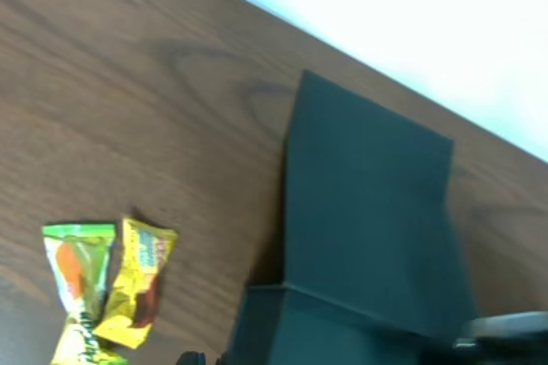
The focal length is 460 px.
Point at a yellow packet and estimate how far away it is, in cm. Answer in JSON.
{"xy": [130, 310], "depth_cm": 35.4}
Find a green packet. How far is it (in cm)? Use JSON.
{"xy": [78, 241], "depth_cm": 37.0}
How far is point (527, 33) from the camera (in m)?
0.43
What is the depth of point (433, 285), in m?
0.41
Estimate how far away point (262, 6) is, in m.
0.49
